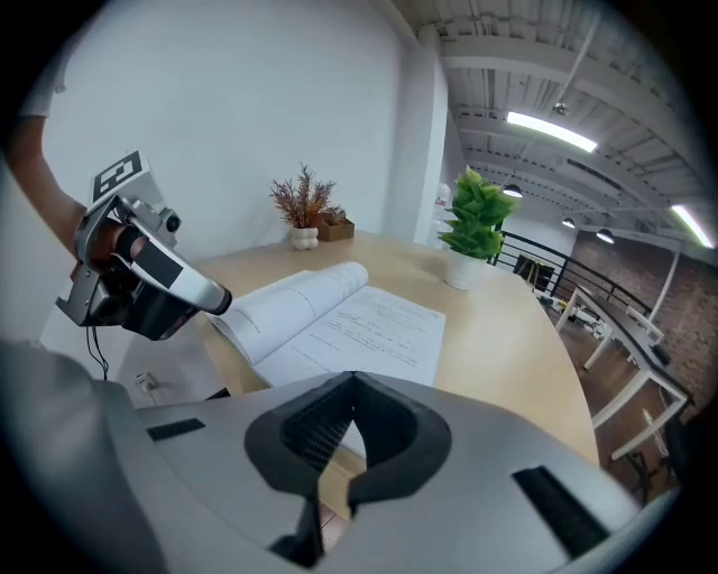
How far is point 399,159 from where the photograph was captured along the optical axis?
3.847 ft

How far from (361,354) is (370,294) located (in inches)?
5.93

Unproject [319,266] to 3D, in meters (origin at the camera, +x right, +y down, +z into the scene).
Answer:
(-0.106, -0.063, 0.474)

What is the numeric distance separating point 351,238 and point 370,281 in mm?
507

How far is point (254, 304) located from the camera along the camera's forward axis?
20.0cm

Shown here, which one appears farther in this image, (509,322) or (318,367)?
(509,322)

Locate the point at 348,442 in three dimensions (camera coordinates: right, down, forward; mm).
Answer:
(-7, 128, 112)

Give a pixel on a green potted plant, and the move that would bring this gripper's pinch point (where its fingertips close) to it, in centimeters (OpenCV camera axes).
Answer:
(476, 224), offset (28.5, -20.1, 22.7)

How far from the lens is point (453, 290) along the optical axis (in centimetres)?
40.1

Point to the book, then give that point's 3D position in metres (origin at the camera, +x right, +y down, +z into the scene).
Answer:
(337,321), at (-0.029, 0.049, 0.250)

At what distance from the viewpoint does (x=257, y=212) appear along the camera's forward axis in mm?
575

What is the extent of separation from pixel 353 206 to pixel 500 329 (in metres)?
1.00

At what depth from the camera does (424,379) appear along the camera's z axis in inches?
6.85

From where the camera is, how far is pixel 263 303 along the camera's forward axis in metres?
0.20

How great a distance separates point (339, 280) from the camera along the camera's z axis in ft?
0.94

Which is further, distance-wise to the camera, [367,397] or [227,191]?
[227,191]

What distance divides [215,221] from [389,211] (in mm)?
1264

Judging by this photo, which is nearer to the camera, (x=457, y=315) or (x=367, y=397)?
(x=367, y=397)

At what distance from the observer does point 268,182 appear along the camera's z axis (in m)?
0.56
